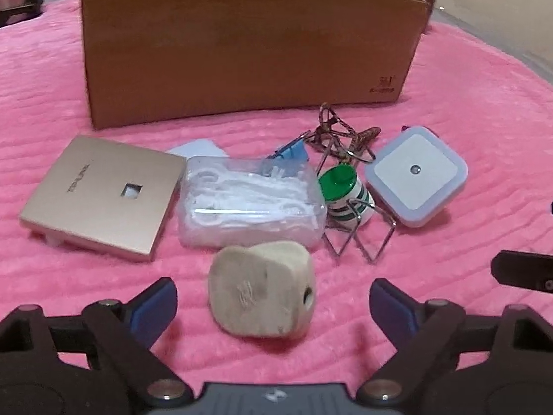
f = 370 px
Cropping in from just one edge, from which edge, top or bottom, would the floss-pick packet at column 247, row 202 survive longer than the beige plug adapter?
Bottom.
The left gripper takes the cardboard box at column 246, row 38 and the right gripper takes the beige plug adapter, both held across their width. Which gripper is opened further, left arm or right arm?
Left arm.
